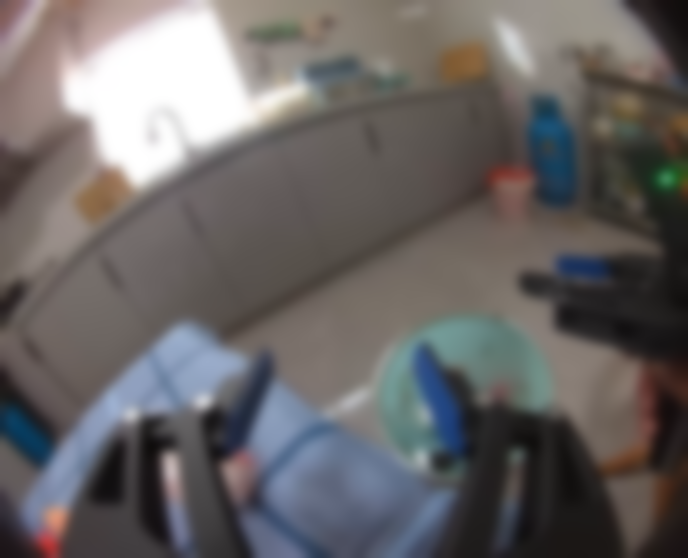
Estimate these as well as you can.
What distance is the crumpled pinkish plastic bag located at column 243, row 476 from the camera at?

12.7 centimeters

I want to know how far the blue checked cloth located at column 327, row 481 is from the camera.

13.6 centimeters

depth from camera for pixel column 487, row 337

32.9 centimeters

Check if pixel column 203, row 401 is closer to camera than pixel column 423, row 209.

yes

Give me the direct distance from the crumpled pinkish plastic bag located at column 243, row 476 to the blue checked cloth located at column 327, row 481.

5.4 centimeters

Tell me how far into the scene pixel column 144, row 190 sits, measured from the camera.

74.5 centimeters

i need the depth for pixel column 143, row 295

88.5 centimeters

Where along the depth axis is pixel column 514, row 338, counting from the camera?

29.0 centimeters

